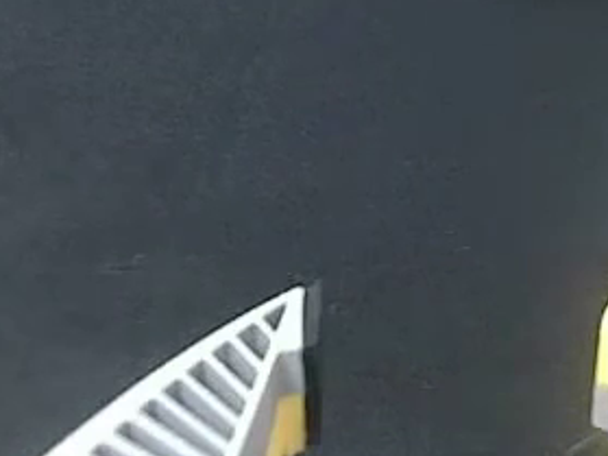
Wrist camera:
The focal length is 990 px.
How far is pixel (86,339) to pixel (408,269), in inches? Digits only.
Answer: 3.6
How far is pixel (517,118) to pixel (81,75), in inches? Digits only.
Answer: 5.7
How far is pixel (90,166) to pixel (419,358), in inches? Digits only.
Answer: 4.3
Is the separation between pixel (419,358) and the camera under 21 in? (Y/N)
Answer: Y
